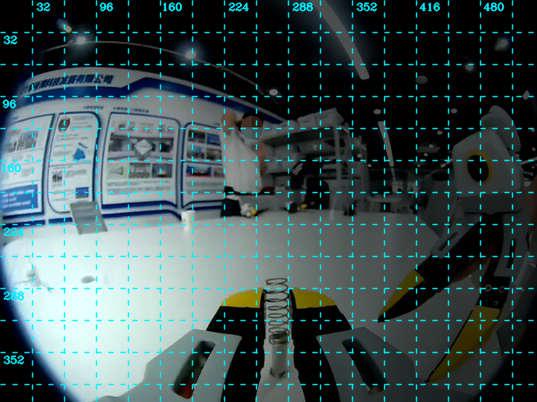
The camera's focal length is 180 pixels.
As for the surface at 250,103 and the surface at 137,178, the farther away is the surface at 250,103.
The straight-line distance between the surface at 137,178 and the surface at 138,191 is 0.16 meters.
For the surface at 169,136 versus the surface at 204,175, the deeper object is the surface at 204,175.
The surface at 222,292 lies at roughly 0.26 meters from the camera.
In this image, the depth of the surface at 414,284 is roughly 0.09 meters.
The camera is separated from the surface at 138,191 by 1.55 meters.
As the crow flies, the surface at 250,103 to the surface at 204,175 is 1.59 meters.
